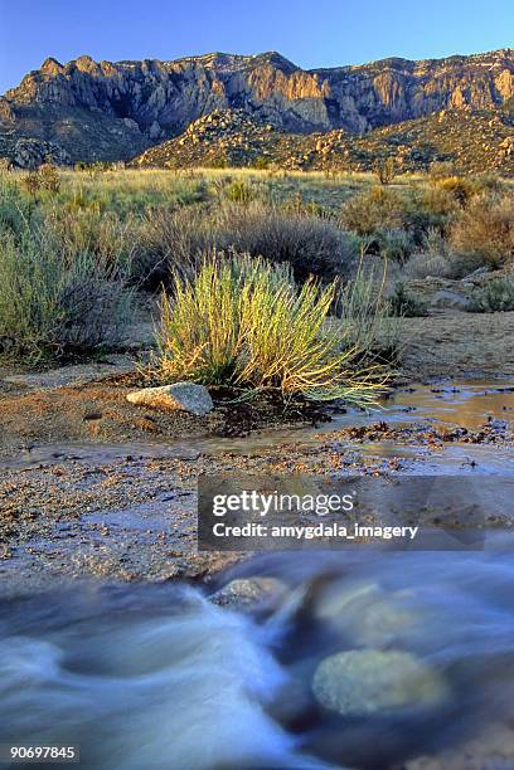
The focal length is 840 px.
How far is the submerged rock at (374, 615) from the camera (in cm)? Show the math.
Opposite edges: (317, 617), (415, 613)
Actual size: about 36.8 cm
Apparent size = sqrt((415 - 317)^2 + (617 - 613)^2) = 98 px
Depth = focal length * actual size / apparent size = 840 * 36.8 / 98 = 315.4 cm
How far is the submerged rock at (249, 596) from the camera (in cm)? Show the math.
Opposite edges: (212, 598), (286, 591)
Actual size: about 28.8 cm
Apparent size = sqrt((286 - 212)^2 + (598 - 591)^2) = 74 px
Depth = focal length * actual size / apparent size = 840 * 28.8 / 74 = 326.9 cm
